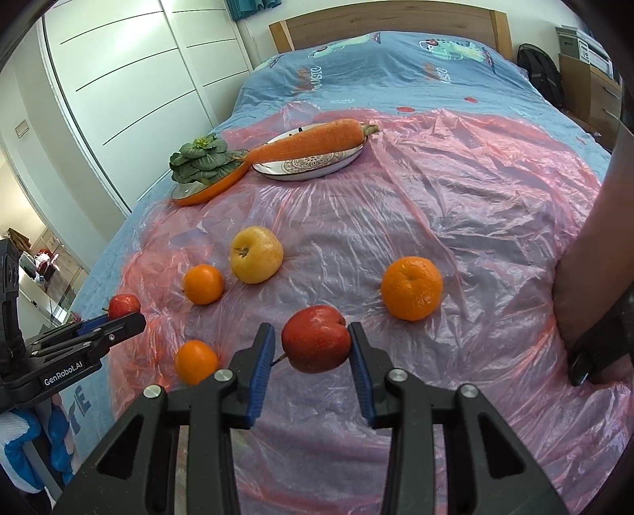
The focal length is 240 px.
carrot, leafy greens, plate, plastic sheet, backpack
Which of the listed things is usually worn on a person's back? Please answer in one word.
Backpack

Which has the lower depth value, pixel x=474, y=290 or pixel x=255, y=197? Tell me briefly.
It looks like pixel x=474, y=290 is nearer.

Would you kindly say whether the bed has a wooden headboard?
Yes, it does.

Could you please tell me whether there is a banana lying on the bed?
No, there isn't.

